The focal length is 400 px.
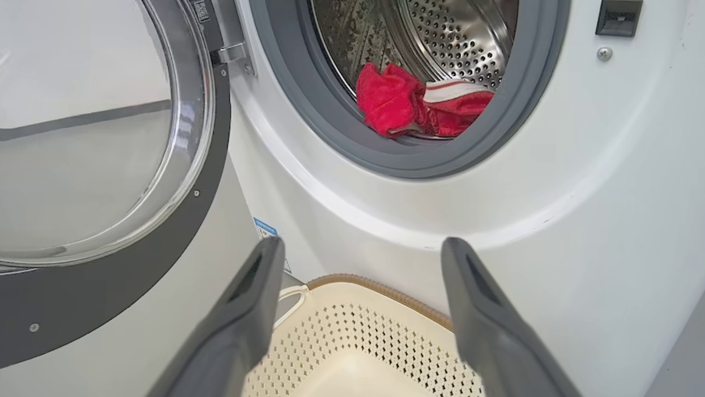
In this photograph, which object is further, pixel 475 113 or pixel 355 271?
pixel 355 271

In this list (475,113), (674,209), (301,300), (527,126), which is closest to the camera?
(674,209)

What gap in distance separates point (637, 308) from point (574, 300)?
46 mm

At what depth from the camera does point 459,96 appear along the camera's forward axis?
0.41 m

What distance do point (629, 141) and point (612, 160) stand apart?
0.056 ft

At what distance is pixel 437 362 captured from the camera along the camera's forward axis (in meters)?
0.48

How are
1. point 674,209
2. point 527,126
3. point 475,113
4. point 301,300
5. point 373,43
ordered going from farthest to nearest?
point 373,43 → point 301,300 → point 475,113 → point 527,126 → point 674,209

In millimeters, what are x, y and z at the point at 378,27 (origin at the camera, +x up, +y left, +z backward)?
(298, -43, -706)

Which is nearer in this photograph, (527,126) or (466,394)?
(527,126)

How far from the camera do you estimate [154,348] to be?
65.3 cm

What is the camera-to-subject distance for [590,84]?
0.26m

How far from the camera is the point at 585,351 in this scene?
0.35 metres

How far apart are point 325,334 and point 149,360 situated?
0.31 meters

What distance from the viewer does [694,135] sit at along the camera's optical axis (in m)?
0.22

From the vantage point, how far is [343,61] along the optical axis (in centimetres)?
53.5

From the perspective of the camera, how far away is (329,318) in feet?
1.82

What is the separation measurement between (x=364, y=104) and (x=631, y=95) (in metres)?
0.29

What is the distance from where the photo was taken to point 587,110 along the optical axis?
0.892ft

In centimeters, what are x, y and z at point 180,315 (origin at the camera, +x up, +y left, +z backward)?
(-21.4, 31.5, -70.9)

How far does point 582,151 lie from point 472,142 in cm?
8.5

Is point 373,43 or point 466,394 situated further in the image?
point 373,43

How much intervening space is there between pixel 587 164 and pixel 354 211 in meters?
0.27

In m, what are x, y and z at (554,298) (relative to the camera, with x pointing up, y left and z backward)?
(-0.088, -0.177, -0.344)
